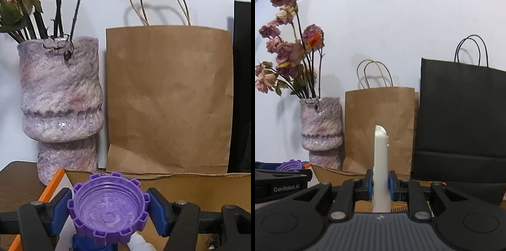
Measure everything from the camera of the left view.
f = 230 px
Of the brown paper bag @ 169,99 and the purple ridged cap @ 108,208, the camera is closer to the purple ridged cap.
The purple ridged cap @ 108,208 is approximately 0.05 m in width.
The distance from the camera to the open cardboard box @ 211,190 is 0.28 m.
